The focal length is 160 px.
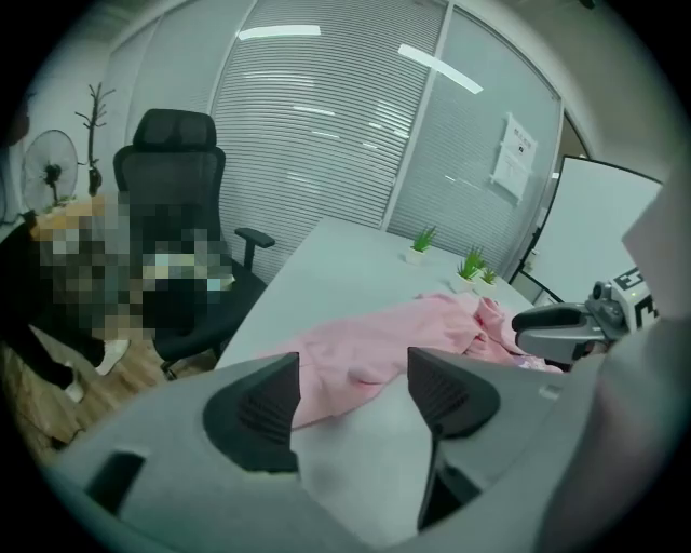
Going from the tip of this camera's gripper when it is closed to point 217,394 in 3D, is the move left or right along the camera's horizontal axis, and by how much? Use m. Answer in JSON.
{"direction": "left", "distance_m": 0.052}

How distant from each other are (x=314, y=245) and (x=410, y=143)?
2.324ft

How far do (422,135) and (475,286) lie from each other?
2.461 ft

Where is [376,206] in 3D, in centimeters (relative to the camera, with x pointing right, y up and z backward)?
(13.2, 34.7, -80.3)

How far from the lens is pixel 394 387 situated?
0.145m

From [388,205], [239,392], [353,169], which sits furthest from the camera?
[388,205]

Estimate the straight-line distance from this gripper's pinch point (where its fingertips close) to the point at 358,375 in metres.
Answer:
0.048

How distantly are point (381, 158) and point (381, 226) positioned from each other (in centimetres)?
34.4

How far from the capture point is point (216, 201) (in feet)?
2.076

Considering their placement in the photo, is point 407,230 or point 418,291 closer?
point 418,291

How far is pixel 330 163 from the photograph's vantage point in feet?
2.276

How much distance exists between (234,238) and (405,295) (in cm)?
101.2

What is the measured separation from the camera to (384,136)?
0.630 metres

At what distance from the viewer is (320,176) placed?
0.722 meters

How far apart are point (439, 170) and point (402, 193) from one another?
0.248 metres

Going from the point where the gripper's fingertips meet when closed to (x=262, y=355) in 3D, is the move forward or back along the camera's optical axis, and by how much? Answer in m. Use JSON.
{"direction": "forward", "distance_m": 0.029}

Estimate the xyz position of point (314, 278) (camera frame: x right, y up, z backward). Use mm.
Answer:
(-63, -8, -283)

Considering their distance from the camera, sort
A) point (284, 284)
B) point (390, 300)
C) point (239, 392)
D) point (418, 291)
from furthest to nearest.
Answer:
point (418, 291)
point (390, 300)
point (284, 284)
point (239, 392)

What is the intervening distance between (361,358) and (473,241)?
1113 mm

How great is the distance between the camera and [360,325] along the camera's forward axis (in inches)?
8.04

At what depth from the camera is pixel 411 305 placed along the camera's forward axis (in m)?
0.261

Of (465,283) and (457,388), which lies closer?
(457,388)

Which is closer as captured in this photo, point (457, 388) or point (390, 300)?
point (457, 388)

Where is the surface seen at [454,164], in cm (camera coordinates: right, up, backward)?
(54.8, 58.1, -68.4)

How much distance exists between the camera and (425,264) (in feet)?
1.711

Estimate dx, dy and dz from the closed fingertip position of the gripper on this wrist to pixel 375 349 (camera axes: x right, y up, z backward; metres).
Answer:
(0.020, -0.035, -0.068)

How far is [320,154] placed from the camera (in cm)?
67.0
